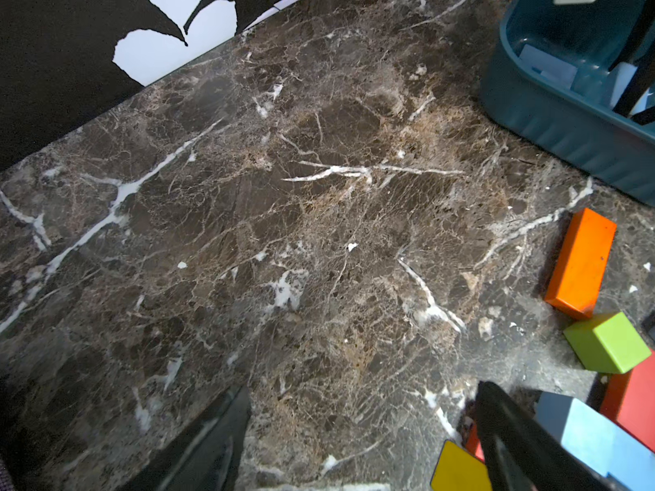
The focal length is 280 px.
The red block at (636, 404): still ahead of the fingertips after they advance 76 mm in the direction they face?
no
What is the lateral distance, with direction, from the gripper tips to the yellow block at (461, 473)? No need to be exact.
65 mm to the right
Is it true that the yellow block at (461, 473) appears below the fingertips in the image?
yes
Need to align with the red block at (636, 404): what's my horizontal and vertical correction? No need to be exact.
192 mm to the right and 94 mm down
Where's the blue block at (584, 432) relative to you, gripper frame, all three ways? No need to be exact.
139 mm to the right, 88 mm down and 38 mm forward
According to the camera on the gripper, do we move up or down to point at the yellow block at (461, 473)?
down
